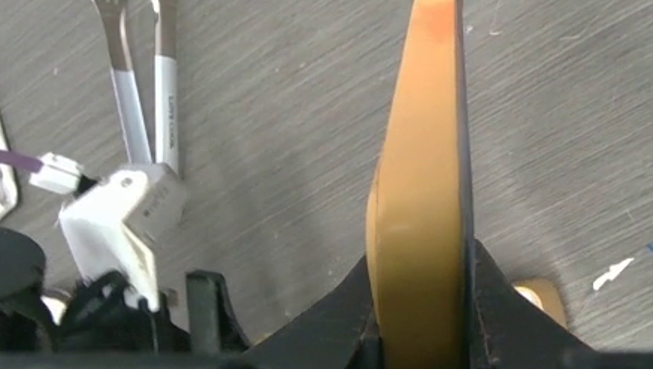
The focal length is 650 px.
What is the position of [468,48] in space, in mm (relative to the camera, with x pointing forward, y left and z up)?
(413, -93, 89)

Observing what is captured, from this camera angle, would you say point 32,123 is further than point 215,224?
Yes

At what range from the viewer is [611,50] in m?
0.367

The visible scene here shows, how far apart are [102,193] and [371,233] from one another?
288 millimetres

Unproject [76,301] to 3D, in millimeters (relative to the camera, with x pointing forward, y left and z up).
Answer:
(374, 131, -62)

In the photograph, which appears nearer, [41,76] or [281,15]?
[281,15]

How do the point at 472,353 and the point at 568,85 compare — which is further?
the point at 568,85

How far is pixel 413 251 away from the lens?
90mm

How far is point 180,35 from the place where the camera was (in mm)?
535

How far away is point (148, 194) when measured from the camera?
0.353m

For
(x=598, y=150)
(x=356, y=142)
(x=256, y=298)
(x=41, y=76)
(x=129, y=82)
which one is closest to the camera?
(x=598, y=150)

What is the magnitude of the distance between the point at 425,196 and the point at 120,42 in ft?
1.702

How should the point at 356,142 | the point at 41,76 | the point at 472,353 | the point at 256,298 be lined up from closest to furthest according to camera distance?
the point at 472,353, the point at 356,142, the point at 256,298, the point at 41,76

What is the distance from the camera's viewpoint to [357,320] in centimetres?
9.5

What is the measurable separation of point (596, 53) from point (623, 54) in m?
0.016

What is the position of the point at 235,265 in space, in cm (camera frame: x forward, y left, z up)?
(49.5, 6.4, -5.9)

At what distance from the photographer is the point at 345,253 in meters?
0.450

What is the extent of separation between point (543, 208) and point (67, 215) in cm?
26.4

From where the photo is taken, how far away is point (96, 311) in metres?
0.366

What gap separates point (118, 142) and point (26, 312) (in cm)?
30.0

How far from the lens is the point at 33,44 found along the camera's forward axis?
0.616m

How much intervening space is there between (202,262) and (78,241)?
0.507ft

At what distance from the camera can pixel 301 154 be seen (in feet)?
1.549
